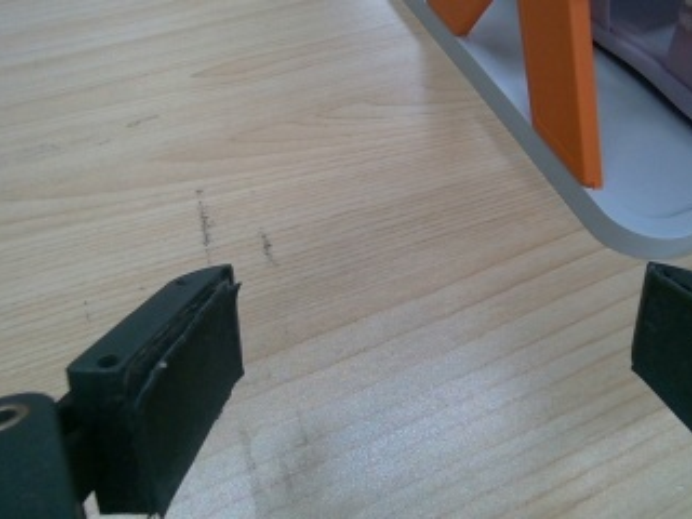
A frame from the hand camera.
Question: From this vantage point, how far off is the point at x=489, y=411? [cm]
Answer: About 14 cm.

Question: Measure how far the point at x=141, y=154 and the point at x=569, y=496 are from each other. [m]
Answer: About 0.21 m.

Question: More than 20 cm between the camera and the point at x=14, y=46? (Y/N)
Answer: Y.

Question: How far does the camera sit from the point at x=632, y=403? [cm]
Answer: About 13 cm.

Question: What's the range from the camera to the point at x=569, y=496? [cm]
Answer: About 12 cm.

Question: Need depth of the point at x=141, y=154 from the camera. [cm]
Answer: About 21 cm.

